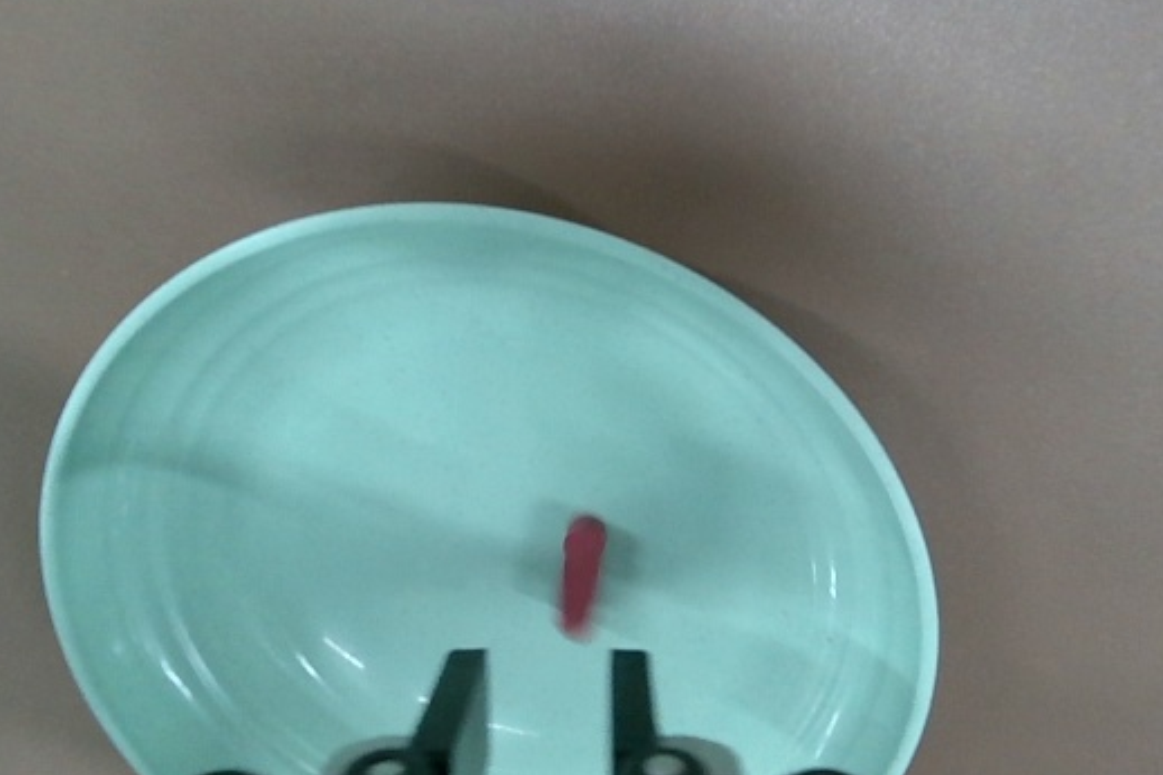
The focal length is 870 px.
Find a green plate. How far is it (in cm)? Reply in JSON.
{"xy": [326, 462], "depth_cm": 20.1}
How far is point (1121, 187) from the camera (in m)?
0.166
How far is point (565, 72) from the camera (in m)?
0.169
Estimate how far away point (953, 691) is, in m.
0.214
